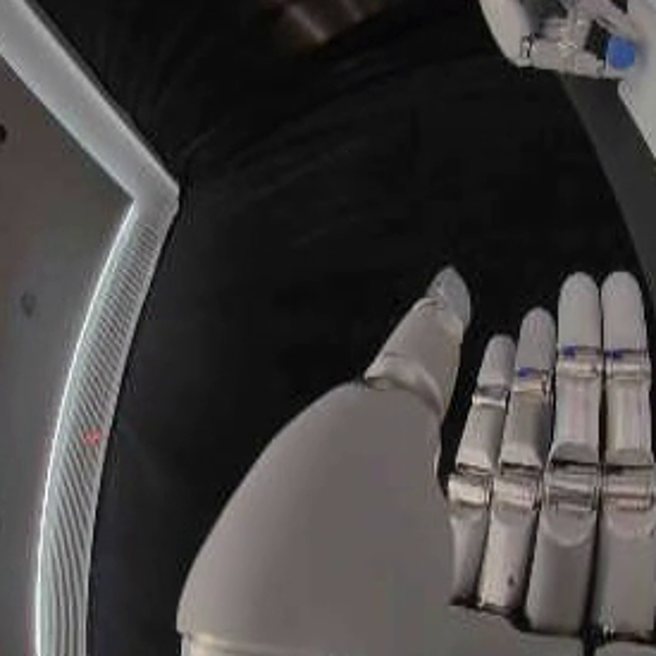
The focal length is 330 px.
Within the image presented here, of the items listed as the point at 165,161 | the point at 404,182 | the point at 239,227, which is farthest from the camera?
the point at 165,161

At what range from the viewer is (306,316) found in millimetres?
852

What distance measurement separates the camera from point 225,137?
4.820ft

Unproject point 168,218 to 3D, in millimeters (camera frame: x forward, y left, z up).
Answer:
(1704, 882, 500)

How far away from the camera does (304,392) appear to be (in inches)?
29.68

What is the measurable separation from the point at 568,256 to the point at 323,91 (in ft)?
3.57

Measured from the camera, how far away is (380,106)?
1126 millimetres

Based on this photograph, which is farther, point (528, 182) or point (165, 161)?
point (165, 161)

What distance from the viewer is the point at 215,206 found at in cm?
143.8

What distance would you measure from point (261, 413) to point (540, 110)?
1035 millimetres

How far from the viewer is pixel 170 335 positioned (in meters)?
1.20

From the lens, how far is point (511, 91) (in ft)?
2.80

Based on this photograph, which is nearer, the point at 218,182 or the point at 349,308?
the point at 349,308

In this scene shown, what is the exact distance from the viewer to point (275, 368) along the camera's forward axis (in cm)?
83.4

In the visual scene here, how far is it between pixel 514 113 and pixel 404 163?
35.7 centimetres

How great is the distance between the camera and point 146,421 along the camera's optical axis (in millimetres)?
1071

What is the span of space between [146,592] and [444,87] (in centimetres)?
162.1

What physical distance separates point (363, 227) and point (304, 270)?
190mm

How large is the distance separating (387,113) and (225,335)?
31.76 inches

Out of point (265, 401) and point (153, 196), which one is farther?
point (153, 196)

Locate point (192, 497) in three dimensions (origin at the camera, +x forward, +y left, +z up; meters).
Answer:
(0.816, 0.391, -0.347)

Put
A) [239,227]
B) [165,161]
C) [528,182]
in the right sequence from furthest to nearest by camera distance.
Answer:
[165,161] → [239,227] → [528,182]

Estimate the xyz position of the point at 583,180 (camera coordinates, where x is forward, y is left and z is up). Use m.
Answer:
(0.592, -0.572, 0.320)
